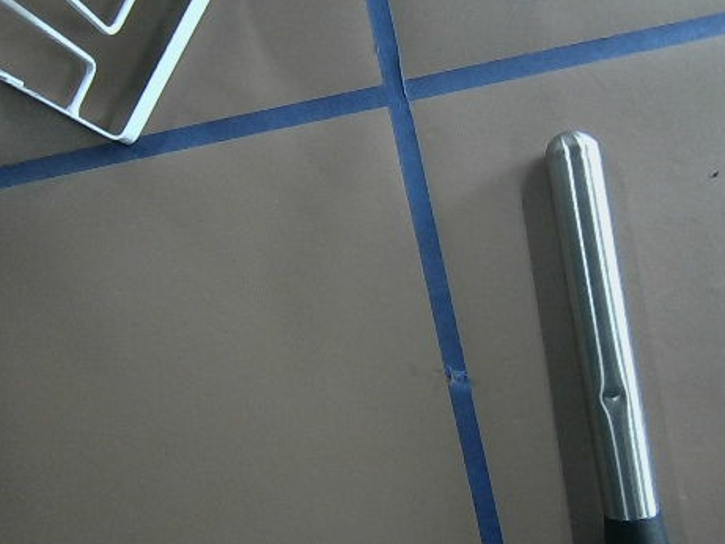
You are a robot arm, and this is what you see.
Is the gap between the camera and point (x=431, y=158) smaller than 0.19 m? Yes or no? No.
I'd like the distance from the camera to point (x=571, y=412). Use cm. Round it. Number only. 33
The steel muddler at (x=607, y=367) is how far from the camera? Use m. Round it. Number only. 0.31
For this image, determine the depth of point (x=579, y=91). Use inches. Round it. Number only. 13
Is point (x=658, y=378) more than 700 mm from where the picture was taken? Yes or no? No.
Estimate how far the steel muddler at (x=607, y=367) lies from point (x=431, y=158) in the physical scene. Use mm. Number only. 123
